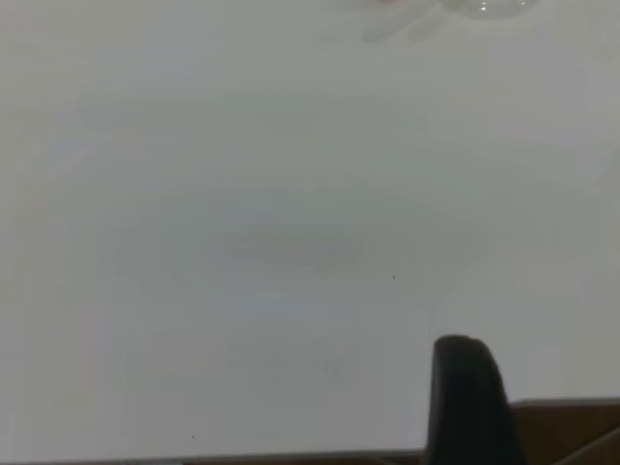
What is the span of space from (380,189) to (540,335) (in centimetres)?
12.7

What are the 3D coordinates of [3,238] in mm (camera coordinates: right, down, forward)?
(-180, 3, 499)

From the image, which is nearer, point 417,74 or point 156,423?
point 156,423

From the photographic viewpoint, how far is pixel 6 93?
538 millimetres

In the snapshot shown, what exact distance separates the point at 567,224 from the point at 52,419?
31.4 cm

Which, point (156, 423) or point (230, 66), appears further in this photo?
point (230, 66)

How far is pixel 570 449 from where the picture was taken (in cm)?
115.7

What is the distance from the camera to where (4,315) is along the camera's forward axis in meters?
0.481

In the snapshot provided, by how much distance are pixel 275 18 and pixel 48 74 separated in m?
0.152

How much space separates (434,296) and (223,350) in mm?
125

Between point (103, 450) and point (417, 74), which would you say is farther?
point (417, 74)

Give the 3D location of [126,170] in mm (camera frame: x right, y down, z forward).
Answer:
(-113, -38, 516)

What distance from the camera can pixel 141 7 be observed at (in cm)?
56.5

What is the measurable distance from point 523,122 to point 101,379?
0.981ft

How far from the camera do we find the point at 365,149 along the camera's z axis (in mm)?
522

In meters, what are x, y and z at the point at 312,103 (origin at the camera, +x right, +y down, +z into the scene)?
(0.001, -0.083, 0.535)

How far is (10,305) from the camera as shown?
483 millimetres

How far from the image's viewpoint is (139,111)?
0.533m

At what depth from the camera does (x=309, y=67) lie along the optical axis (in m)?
0.546

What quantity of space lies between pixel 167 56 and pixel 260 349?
207mm

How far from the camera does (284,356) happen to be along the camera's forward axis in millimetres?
472
